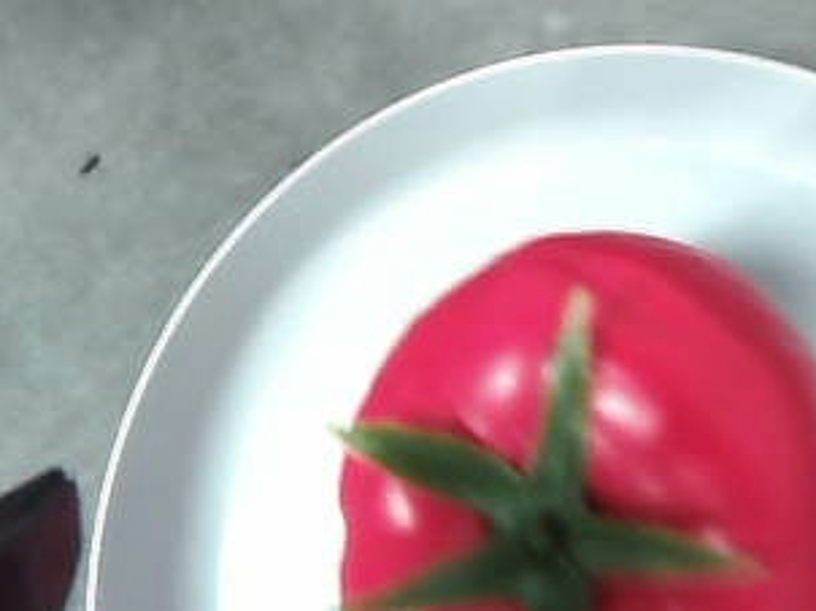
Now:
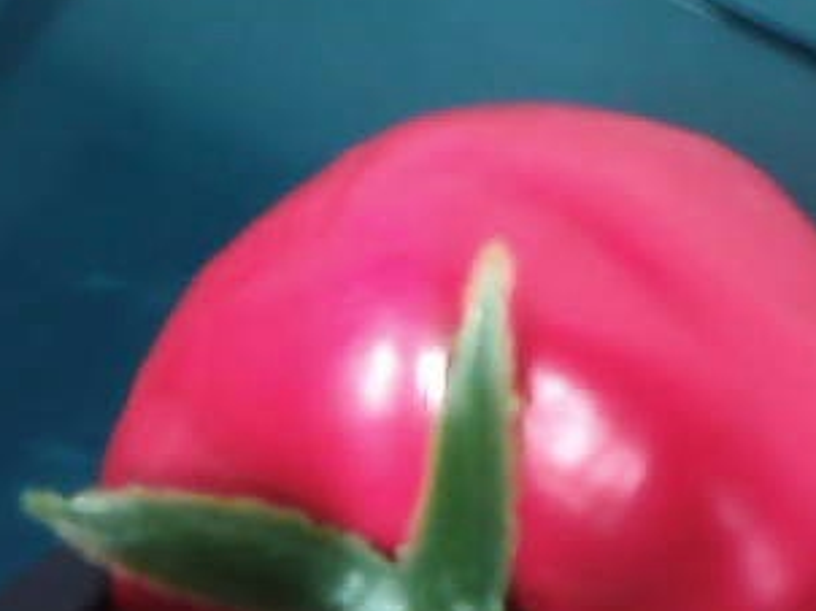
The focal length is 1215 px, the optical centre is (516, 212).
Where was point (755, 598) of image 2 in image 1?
moved
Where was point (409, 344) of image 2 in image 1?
moved
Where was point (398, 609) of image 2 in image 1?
moved
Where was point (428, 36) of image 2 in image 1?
out of view
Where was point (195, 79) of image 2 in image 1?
out of view
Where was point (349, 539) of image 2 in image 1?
moved
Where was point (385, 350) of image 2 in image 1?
moved
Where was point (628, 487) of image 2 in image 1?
moved
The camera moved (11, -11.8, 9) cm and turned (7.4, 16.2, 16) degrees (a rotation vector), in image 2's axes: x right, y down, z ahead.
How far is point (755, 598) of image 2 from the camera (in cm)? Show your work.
Same point in image 1: it moved, so can't triangulate
Depth by eye ≈ 8.4 cm
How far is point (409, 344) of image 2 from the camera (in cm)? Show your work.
Same point in image 1: it moved, so can't triangulate
Depth by eye ≈ 8.8 cm
